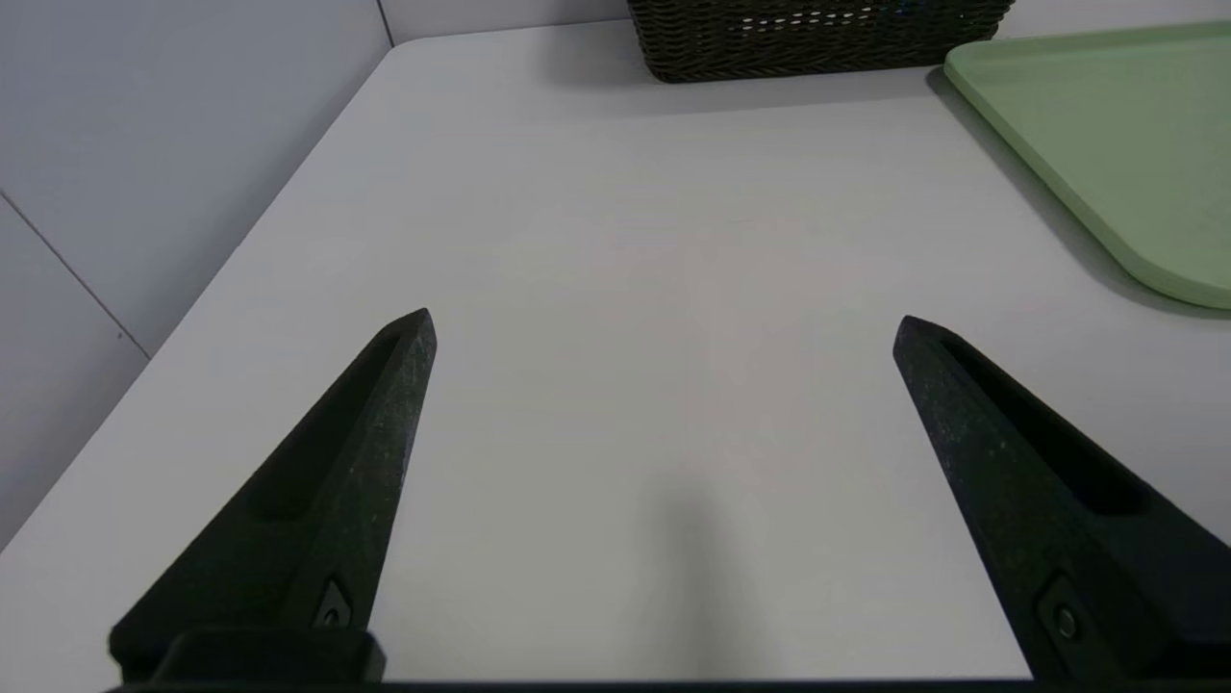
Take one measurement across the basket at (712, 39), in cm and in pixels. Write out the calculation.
Real span: about 22.2 cm
Edge pixels: (640, 41), (971, 41)
Span in pixels = 971 - 640 = 331 px
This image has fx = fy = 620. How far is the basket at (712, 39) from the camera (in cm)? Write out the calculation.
Depth = focal length * real span / span in pixels = 620 * 22.2 / 331 = 41.6 cm
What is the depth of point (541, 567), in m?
0.188
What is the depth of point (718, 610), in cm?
17.4
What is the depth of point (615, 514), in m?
0.199
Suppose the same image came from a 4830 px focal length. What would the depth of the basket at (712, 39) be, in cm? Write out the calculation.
Depth = focal length * real span / span in pixels = 4830 * 22.2 / 331 = 323.9 cm
